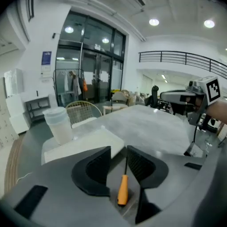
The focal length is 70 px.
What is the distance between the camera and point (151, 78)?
5.221 m

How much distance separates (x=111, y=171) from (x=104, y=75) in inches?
144.75

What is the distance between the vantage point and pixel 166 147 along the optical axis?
259mm

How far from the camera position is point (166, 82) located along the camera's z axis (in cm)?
481.2

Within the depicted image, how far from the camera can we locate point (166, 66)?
2.814 meters

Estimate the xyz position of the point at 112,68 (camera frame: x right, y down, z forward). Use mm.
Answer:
(-94, -2447, 3243)

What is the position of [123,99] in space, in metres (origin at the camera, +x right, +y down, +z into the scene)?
(0.318, -0.434, 2.021)

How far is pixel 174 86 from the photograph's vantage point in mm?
4470

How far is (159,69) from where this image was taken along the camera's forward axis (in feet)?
10.321

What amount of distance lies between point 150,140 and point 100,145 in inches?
10.63

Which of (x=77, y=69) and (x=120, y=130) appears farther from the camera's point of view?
(x=77, y=69)

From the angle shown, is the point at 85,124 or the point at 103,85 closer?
the point at 85,124

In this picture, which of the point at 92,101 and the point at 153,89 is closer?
the point at 153,89

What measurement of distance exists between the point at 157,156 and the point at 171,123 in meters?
0.442

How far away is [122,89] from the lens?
13.680 ft

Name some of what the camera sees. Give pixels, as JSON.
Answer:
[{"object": "screwdriver", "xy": [122, 189]}]

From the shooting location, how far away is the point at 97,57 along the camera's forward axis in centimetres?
249.0

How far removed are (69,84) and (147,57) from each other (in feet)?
16.247
